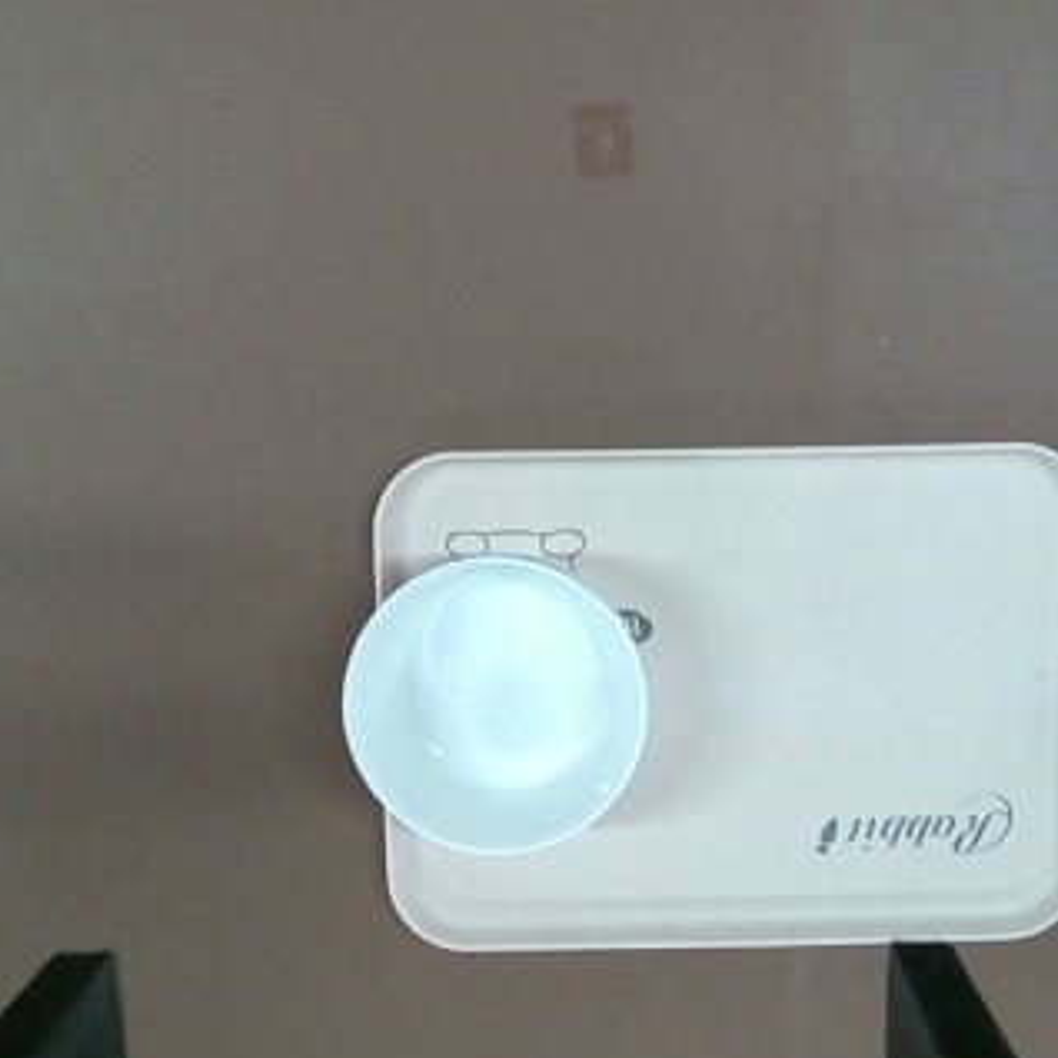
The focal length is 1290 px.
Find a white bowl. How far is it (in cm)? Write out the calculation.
Position in the image: (497, 693)
Edge pixels: (344, 705), (647, 705)
Size in the image = 647 - 344 = 303 px
Real size ≈ 12.1 cm
Depth = focal length × real size / size in the image = 1290 × 12.1 / 303 = 51.5 cm
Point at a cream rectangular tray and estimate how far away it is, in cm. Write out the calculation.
Position in the image: (860, 620)
Edge pixels: (732, 449), (740, 941)
Size in the image = √((740 - 732)² + (941 - 449)²) = 492 px
Real size ≈ 21.9 cm
Depth = focal length × real size / size in the image = 1290 × 21.9 / 492 = 57.4 cm
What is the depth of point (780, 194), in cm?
53.9
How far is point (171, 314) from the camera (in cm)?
54.4
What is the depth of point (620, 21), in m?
0.53
